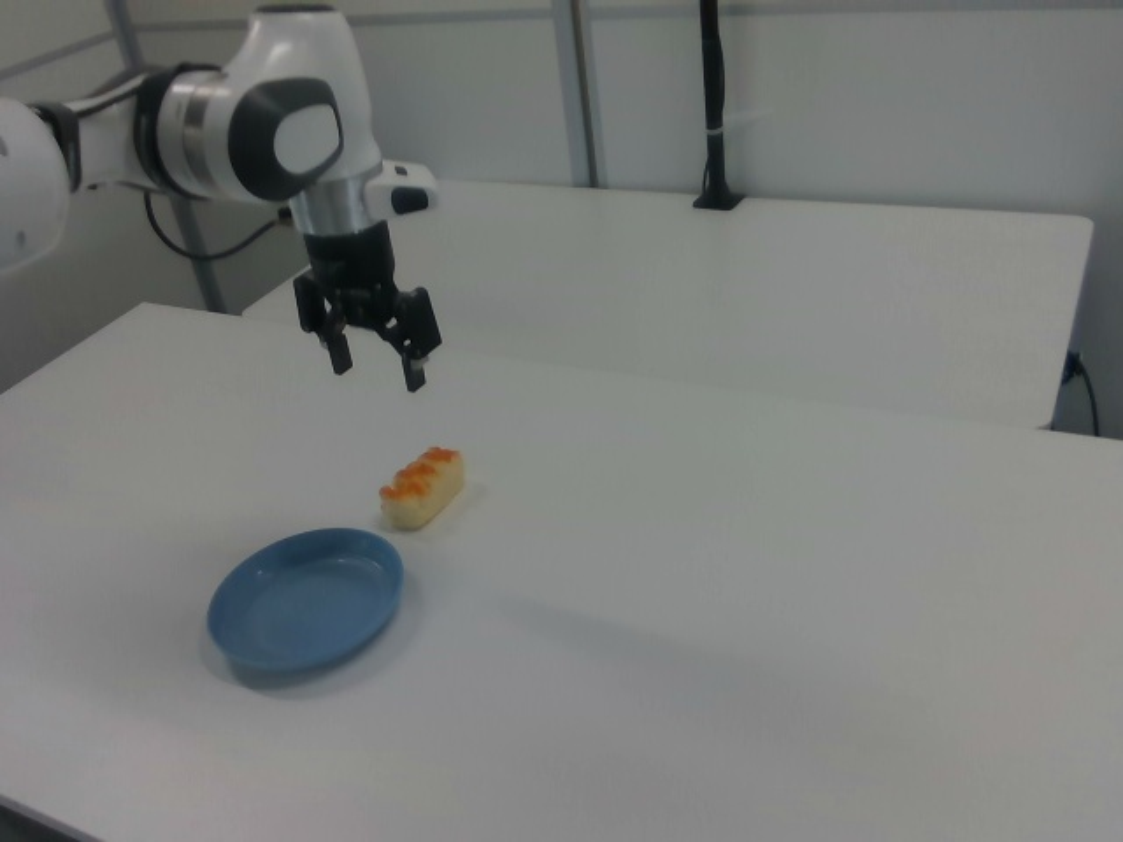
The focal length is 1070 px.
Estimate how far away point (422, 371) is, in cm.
100.6
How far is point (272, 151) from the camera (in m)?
0.795
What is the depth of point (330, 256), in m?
0.935
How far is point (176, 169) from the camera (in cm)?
82.0
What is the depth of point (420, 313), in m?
0.973
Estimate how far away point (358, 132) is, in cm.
89.2
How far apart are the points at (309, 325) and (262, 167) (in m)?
0.259
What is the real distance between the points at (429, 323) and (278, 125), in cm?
24.2
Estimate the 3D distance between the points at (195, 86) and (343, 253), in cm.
18.5
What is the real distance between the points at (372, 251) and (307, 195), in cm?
7.6
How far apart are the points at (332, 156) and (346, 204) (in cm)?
5.6
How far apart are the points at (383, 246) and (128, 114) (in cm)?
23.3
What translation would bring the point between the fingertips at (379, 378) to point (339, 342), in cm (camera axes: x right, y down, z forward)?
-4.0, -3.5, 0.4
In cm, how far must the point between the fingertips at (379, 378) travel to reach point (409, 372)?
5.5
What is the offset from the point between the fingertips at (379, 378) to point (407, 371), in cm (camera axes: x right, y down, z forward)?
3.4, -0.5, -4.3
